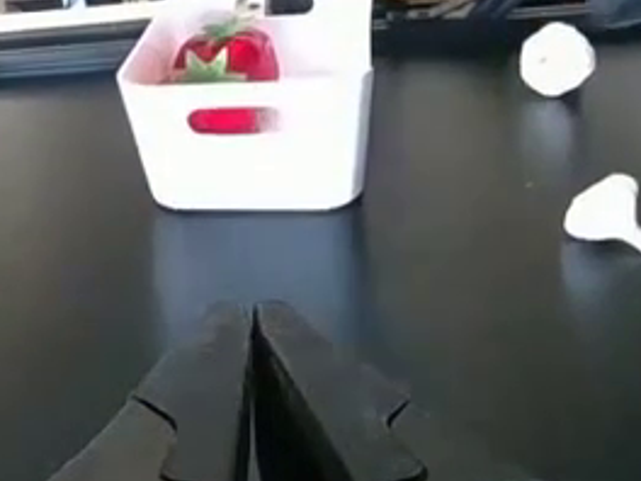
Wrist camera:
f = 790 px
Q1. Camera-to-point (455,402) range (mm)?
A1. 329 mm

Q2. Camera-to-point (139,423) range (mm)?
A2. 68 mm

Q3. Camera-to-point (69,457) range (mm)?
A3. 304 mm

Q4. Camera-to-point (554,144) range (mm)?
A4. 494 mm

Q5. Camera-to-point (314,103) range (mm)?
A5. 402 mm

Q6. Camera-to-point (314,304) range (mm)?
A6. 378 mm

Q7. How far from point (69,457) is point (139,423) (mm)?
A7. 260 mm

